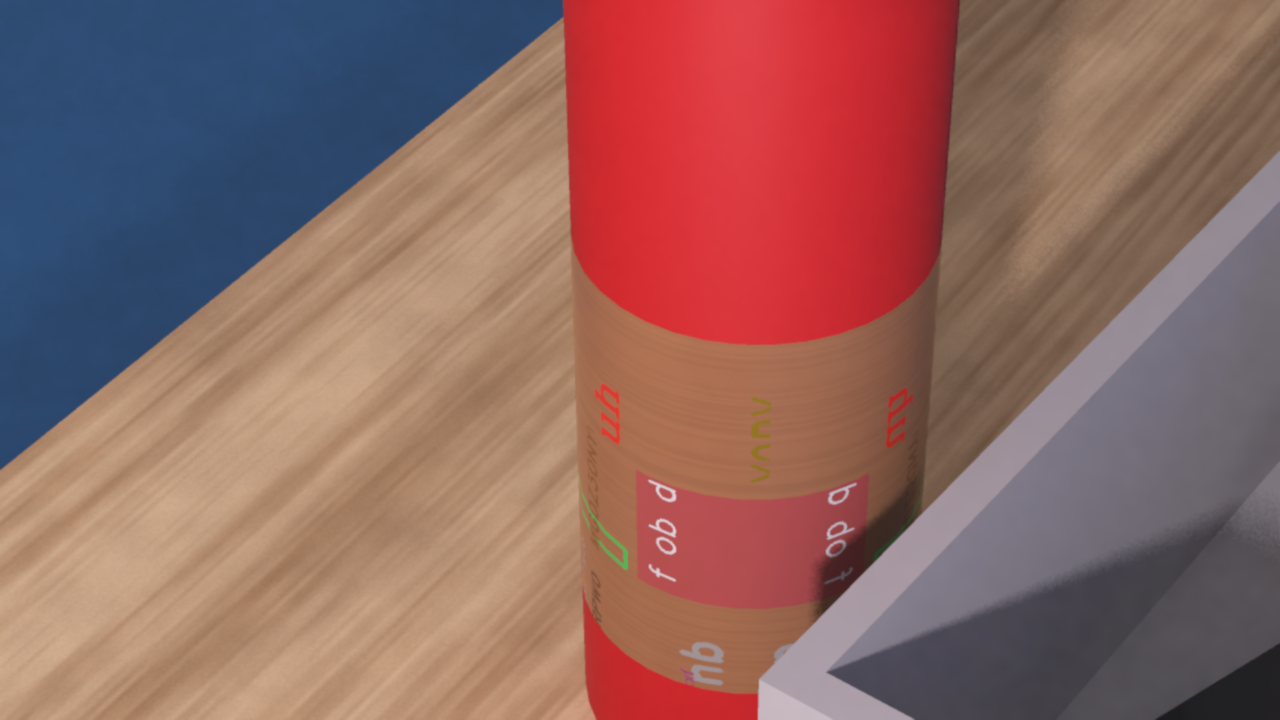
Of pixel column 1051, row 363 and pixel column 1006, row 469, the lower depth value goes to pixel column 1006, row 469.
Of pixel column 293, row 22 and pixel column 763, row 665, the lower depth value goes to pixel column 763, row 665.
Relative to the camera, pixel column 804, row 551 sits at a depth of 26.6 inches.
In camera coordinates, pixel column 630, row 147 has a depth of 24.0 inches.
